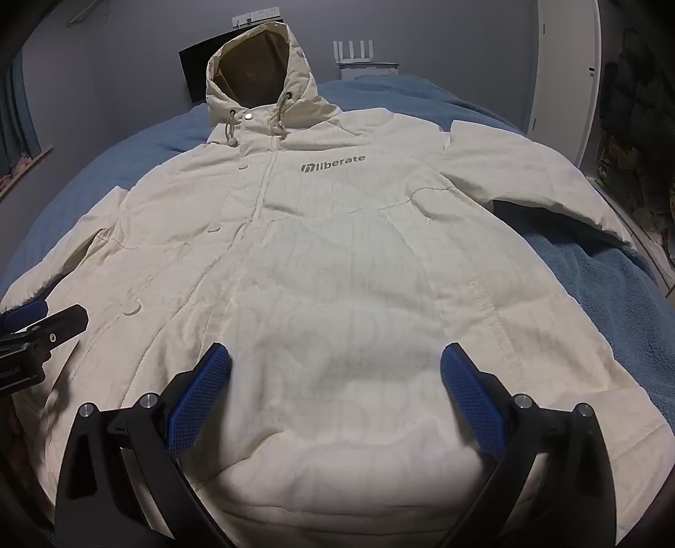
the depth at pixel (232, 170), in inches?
13.9 in
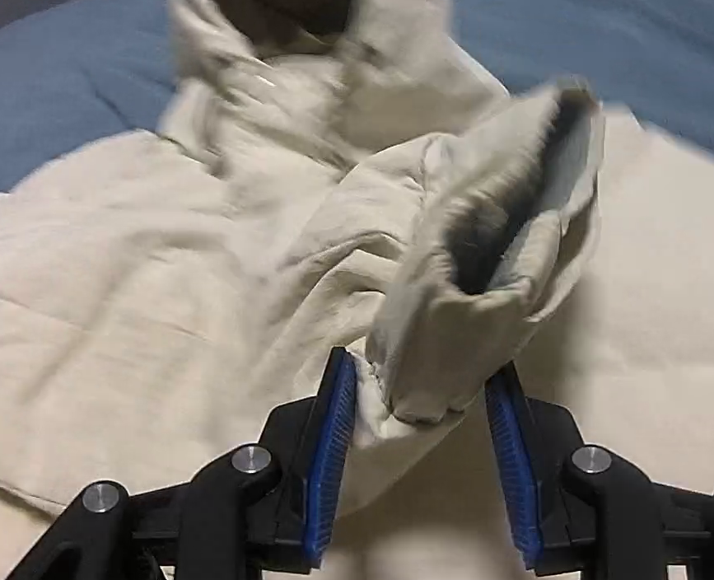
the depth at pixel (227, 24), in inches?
13.0 in
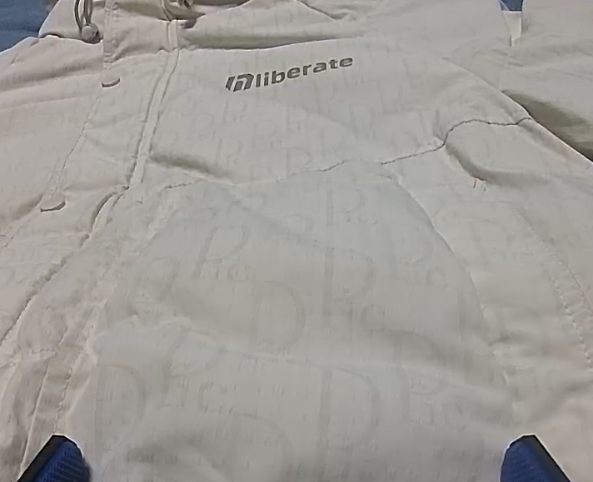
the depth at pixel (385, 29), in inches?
13.5 in
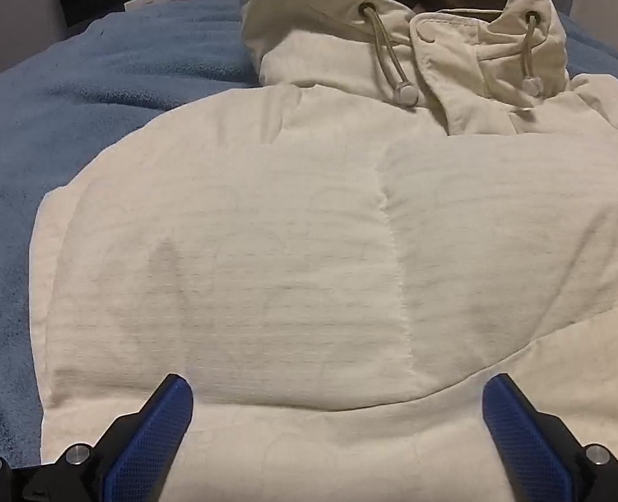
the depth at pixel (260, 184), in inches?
6.6 in
